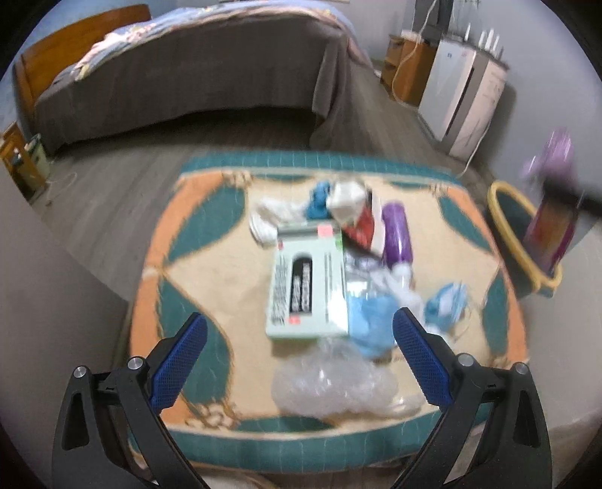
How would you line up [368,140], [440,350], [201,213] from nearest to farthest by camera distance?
[440,350] < [201,213] < [368,140]

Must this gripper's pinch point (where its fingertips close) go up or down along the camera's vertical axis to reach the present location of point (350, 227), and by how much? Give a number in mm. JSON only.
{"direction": "up", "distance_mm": 57}

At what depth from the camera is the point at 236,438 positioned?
14.5 centimetres

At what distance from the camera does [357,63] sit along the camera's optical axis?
59.2cm

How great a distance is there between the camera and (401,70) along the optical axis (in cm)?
107.4

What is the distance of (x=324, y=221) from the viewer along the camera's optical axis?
0.881ft

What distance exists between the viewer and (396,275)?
234 millimetres

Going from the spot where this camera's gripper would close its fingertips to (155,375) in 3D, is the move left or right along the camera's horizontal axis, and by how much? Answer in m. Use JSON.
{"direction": "left", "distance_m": 0.050}

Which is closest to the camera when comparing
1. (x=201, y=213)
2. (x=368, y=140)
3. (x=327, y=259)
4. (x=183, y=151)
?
(x=327, y=259)

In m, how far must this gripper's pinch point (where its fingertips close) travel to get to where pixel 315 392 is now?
0.068

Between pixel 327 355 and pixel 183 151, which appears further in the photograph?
pixel 183 151

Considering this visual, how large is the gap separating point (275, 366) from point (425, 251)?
0.756 feet

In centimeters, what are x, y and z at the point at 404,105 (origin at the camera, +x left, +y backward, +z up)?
(-70.2, -124.6, 97.1)

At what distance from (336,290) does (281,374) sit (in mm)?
84

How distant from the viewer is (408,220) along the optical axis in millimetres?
301

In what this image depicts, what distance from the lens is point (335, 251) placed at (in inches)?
8.92

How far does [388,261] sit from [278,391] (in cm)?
18.0

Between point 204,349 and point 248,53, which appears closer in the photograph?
point 204,349

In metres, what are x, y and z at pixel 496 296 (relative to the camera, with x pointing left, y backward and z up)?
(-0.271, -0.232, -0.067)

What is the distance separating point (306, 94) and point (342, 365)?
29.05 inches

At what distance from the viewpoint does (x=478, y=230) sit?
298mm

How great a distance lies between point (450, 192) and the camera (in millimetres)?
340

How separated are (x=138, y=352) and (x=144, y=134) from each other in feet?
3.532

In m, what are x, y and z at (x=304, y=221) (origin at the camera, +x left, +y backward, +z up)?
(-0.004, -0.275, 0.031)

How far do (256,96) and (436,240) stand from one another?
2.287 feet

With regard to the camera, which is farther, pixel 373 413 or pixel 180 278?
pixel 180 278

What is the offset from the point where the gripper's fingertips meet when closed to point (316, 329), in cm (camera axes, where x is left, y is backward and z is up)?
(-1.2, -4.7, -3.0)
